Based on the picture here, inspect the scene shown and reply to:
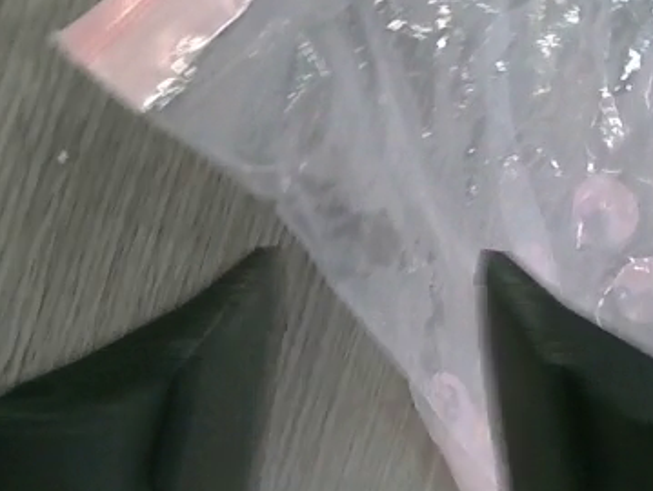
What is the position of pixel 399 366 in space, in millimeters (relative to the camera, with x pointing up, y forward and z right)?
(-35, 213, 22)

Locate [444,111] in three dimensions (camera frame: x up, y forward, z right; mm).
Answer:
(37, 191, 32)

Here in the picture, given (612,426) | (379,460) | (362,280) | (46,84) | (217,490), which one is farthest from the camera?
(379,460)

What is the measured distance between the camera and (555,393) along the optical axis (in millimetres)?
83

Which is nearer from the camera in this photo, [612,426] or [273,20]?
[612,426]

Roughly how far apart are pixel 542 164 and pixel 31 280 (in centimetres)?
14.8

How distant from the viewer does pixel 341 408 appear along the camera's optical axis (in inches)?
8.06

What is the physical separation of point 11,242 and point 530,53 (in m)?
0.148

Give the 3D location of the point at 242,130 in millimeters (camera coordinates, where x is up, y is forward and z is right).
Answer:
(27, 166, -19)

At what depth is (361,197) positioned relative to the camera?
0.185 metres

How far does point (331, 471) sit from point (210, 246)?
0.080 m

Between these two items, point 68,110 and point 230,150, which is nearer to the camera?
point 68,110

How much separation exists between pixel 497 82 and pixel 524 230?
4.8 centimetres

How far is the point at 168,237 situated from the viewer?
0.164 m

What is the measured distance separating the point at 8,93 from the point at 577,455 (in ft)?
0.396

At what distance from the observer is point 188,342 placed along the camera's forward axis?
9.7cm

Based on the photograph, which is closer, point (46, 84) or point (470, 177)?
point (46, 84)

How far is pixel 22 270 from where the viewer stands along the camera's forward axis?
0.491 ft

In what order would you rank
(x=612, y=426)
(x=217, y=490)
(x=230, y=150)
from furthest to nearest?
(x=230, y=150) → (x=217, y=490) → (x=612, y=426)

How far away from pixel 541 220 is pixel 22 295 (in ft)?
0.490

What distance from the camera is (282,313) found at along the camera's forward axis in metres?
0.187

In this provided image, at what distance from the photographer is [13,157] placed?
0.471 feet

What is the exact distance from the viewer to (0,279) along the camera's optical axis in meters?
0.148
